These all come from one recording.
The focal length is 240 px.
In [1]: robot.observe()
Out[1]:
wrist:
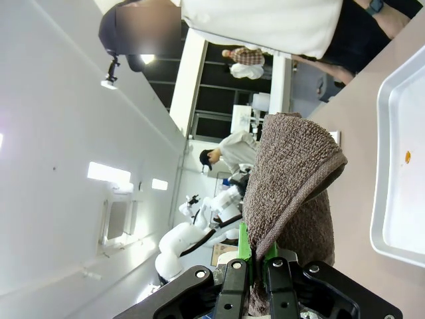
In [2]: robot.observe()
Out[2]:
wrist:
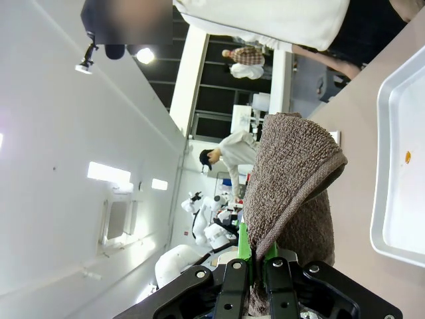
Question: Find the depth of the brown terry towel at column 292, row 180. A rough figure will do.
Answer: 0.1 meters

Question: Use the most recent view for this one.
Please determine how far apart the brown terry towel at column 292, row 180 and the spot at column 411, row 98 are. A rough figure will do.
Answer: 0.4 meters

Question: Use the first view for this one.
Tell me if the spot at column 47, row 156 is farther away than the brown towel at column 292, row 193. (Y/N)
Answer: Y

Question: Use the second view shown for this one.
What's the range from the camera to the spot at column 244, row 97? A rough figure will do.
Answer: 6.5 meters

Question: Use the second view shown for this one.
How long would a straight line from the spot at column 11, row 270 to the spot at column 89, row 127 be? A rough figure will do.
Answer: 1.6 meters

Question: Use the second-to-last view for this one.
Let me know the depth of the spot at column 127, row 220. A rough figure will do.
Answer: 3.4 meters

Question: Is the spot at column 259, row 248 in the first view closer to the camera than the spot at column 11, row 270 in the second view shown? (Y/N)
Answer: Y

